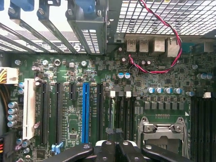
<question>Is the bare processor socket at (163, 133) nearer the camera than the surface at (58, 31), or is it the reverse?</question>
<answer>surface at (58, 31)</answer>
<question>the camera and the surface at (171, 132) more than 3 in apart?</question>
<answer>Yes.</answer>
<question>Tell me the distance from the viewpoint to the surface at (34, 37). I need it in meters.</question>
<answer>0.135</answer>
